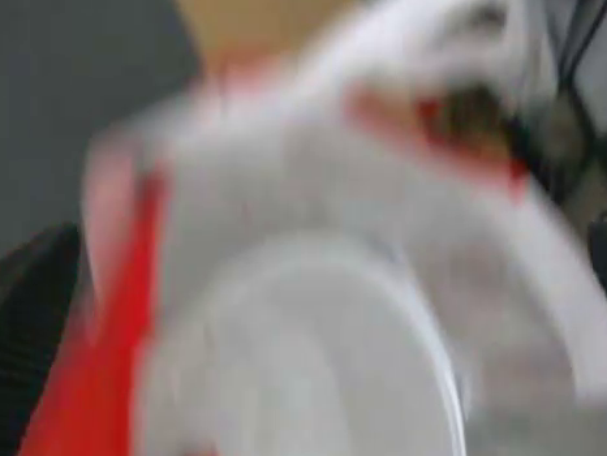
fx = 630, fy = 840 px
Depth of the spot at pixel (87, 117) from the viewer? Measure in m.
about 0.491 m
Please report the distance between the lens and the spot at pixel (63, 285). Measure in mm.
about 112 mm
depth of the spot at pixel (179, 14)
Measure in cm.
about 57.9 cm
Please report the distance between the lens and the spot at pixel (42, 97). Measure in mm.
about 473 mm
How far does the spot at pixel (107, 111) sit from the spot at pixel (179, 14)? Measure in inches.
about 4.6 in
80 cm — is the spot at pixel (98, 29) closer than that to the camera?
yes
